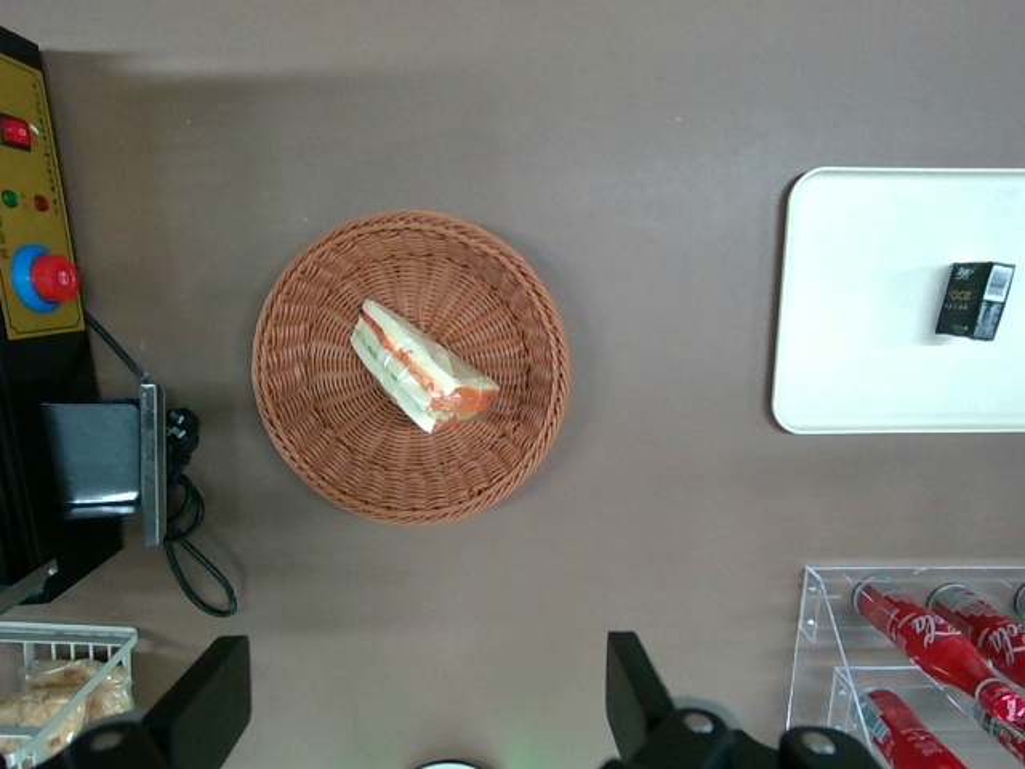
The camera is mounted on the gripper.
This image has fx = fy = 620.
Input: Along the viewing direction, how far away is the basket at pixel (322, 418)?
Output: 618mm.
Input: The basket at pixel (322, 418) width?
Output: 290mm.
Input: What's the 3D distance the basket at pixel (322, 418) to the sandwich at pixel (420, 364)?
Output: 156mm.
